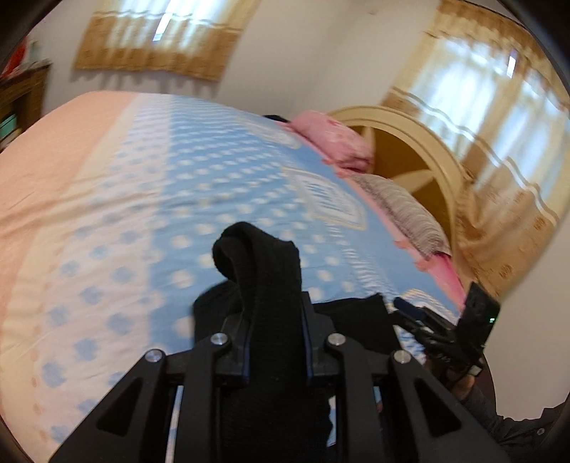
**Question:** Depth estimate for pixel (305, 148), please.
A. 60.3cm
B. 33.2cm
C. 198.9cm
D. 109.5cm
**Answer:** D

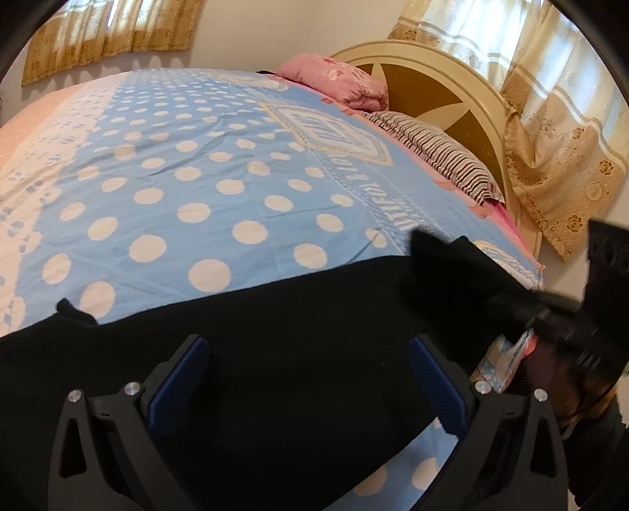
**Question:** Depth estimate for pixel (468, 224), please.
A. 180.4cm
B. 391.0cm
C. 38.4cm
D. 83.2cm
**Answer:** C

